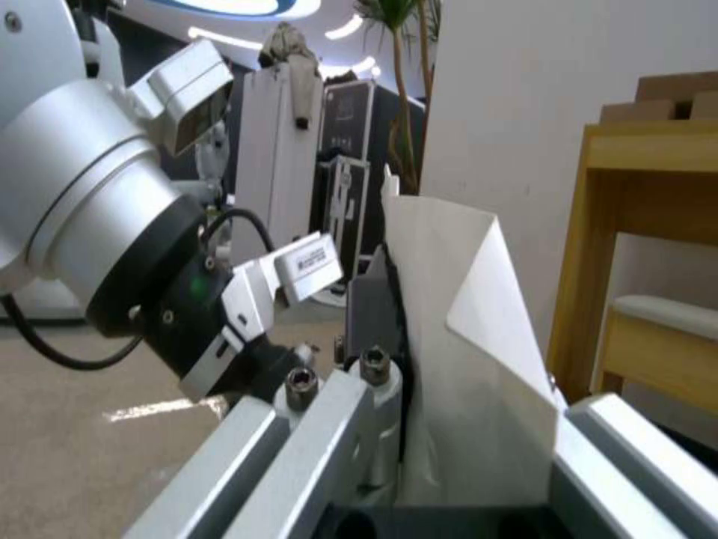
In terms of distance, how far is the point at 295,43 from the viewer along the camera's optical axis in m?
2.15

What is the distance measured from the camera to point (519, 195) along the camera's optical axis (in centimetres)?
178.6

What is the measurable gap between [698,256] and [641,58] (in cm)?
61.3

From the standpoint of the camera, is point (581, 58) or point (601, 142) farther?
point (581, 58)

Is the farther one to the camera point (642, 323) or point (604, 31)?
point (604, 31)

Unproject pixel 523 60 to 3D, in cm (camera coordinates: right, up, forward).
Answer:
(80.5, 77.3, 178.7)

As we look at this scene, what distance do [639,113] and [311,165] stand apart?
1669 mm

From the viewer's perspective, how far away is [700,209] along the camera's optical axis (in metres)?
1.19

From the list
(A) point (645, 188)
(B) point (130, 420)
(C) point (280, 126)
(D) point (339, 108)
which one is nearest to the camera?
(B) point (130, 420)

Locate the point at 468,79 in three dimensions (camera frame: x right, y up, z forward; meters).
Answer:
(0.607, 0.793, 2.024)

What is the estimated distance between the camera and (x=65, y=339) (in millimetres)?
1275

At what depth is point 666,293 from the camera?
132.6cm

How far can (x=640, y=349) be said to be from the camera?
898 millimetres

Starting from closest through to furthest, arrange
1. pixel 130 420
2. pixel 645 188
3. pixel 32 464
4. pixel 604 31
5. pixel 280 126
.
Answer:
pixel 32 464 < pixel 130 420 < pixel 645 188 < pixel 604 31 < pixel 280 126

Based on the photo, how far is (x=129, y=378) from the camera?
1.12 meters

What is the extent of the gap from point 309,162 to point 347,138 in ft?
3.94

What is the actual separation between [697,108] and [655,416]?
33.39 inches

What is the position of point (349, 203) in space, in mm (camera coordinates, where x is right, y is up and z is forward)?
(-68, 357, 2604)

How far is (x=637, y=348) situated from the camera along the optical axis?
0.90m

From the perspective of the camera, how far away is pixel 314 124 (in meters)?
2.25

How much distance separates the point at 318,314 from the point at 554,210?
4.128ft

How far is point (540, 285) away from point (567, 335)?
19.76 inches

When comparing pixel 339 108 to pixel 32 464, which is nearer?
pixel 32 464
